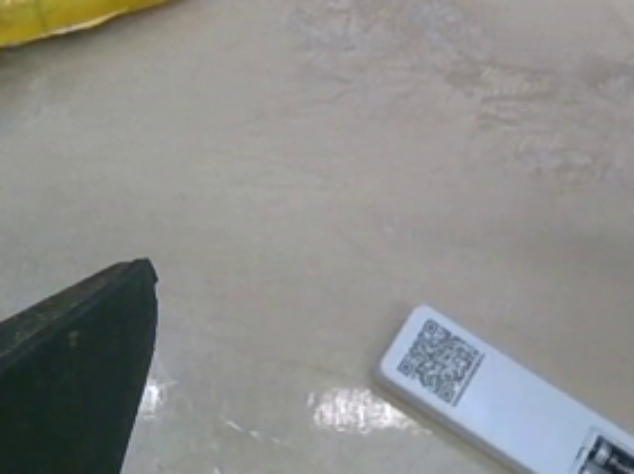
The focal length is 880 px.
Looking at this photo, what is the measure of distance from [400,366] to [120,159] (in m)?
0.154

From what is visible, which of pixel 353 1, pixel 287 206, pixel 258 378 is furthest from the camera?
pixel 353 1

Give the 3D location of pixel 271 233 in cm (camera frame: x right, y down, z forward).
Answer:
(-1.9, -0.2, 39.8)

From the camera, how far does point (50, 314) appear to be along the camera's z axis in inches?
4.79

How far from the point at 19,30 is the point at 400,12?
177mm

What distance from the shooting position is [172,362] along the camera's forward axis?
378 millimetres

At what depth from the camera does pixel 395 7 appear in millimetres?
441

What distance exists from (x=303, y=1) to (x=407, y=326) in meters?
0.176

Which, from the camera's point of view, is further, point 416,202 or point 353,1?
point 353,1

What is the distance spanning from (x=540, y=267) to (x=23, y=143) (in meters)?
0.236

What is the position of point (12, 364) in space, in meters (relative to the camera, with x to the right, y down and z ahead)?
(-0.033, 0.014, 0.107)

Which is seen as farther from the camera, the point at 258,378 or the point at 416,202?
the point at 416,202

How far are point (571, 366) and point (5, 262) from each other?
0.799 feet

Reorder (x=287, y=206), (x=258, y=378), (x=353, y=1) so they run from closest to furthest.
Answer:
(x=258, y=378) → (x=287, y=206) → (x=353, y=1)

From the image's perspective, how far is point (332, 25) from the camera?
0.434 m

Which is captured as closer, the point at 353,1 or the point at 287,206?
the point at 287,206

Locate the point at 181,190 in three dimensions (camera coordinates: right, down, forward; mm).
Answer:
(-58, -21, 402)

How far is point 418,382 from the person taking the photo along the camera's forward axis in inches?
14.15

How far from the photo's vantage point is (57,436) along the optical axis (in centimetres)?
11.9

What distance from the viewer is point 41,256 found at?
38.8 cm

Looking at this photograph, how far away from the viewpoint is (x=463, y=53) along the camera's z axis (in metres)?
0.435

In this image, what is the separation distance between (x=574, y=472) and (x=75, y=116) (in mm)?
264

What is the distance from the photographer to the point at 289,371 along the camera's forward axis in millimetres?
379
